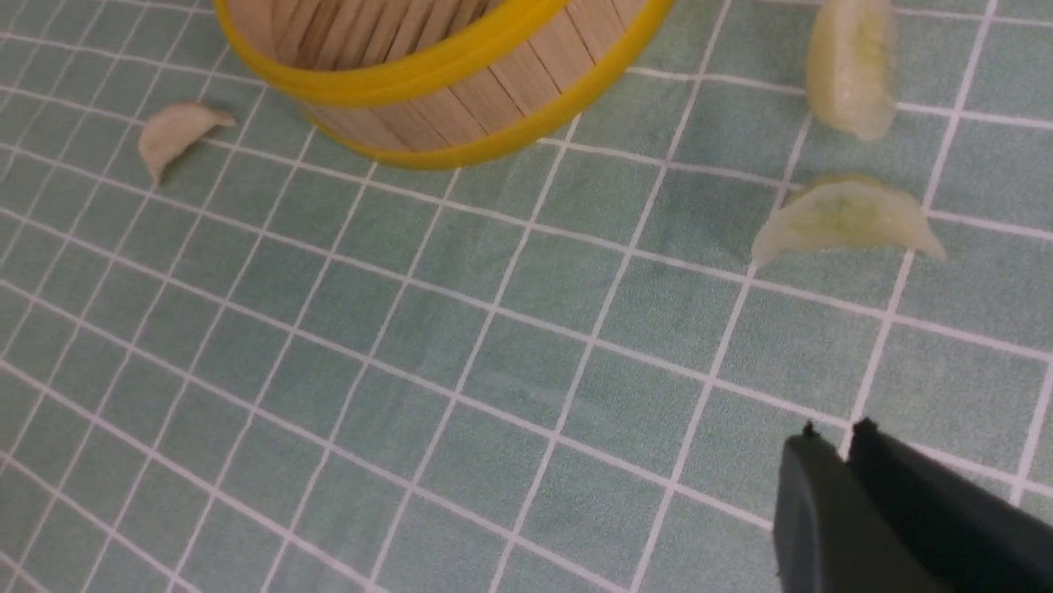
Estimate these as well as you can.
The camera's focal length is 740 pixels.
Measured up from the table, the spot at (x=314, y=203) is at 0 mm.
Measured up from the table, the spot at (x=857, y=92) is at 17 mm.
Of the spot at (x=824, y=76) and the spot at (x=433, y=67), the spot at (x=433, y=67) is higher.
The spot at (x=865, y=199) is 25 mm above the table.
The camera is 265 mm above the table.
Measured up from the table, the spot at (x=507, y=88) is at 35 mm.
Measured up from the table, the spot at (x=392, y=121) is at 39 mm.
